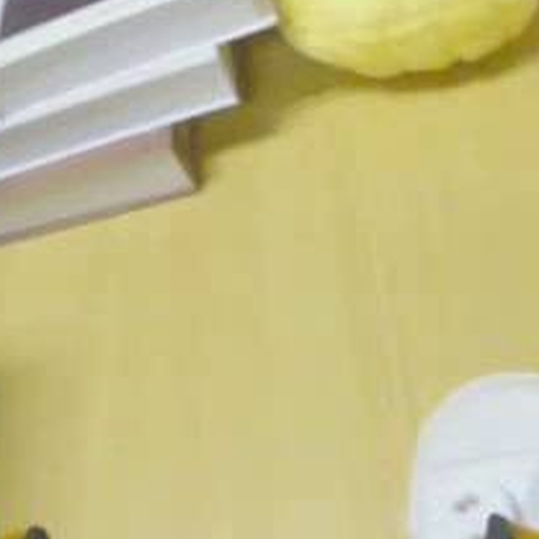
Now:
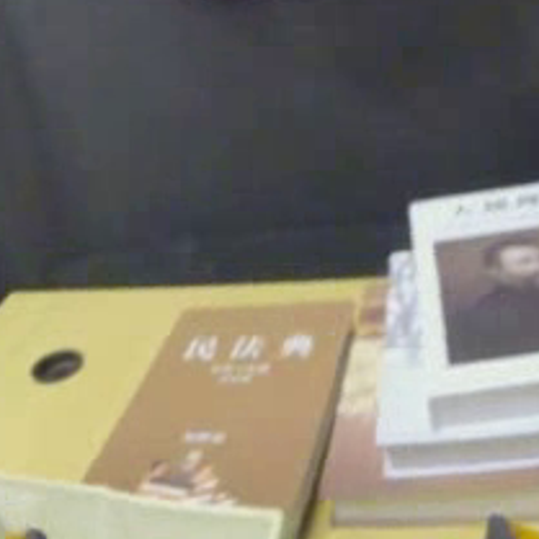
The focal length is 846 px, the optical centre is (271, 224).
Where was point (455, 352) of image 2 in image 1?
[8, 25]
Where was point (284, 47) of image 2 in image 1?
out of view
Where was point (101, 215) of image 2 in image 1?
out of view
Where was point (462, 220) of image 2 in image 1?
out of view
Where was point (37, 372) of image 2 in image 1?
out of view
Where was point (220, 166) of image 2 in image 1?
out of view
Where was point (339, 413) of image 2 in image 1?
out of view
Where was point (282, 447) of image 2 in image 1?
out of view
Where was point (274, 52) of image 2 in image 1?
out of view
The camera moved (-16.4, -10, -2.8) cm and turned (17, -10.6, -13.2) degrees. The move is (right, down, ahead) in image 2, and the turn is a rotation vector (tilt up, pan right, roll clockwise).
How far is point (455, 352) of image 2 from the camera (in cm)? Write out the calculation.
Same point in image 1: (8, 25)
Lens distortion: too large to triangulate
Estimated depth ≈ 52.6 cm
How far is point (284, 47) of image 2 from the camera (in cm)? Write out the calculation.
Same point in image 1: out of view, so can't triangulate
Estimated depth ≈ 90.6 cm
